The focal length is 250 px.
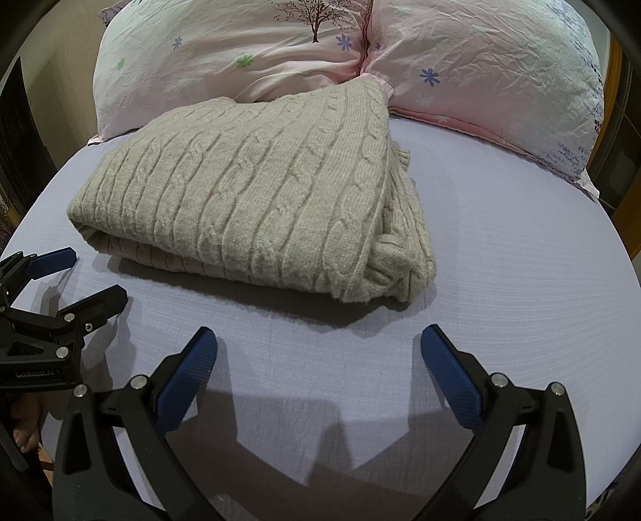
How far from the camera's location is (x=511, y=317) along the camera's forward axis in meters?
0.11

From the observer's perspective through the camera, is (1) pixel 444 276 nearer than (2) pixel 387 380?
No

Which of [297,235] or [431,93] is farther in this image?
[431,93]

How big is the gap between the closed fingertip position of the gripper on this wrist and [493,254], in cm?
12.6

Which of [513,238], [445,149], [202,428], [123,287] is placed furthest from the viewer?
[445,149]

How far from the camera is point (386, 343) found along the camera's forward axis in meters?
0.11

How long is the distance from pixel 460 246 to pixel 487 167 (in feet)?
0.49

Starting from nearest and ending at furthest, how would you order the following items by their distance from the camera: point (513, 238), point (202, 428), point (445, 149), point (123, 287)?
point (202, 428) → point (123, 287) → point (513, 238) → point (445, 149)

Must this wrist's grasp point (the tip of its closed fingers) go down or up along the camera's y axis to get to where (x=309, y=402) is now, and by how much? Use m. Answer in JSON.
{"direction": "down", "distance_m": 0.022}

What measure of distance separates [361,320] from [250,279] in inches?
2.20

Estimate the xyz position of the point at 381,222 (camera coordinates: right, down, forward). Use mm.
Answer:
(27, -19, 106)

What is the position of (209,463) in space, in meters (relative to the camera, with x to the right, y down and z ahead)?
(-0.048, 0.086, 0.073)

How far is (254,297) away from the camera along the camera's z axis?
0.12 m

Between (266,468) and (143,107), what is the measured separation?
459mm

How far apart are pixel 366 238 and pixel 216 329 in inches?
3.25

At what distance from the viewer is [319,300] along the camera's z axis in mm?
122

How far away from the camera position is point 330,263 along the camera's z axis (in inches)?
3.56

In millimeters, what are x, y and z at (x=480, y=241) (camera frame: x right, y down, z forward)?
(111, -16, 145)

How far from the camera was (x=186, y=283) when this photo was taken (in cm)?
12.7

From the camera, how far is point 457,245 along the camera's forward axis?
0.14m

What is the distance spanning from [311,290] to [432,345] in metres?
0.06

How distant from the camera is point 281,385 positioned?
0.318ft

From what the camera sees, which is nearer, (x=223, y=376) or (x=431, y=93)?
(x=223, y=376)

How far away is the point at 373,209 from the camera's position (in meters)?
0.09

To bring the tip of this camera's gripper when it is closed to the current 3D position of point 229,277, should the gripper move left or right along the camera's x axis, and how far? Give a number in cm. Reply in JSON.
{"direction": "left", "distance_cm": 4.6}

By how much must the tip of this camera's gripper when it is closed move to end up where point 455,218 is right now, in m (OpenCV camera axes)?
(0.097, -0.070, 0.028)

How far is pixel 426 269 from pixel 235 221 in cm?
8.6
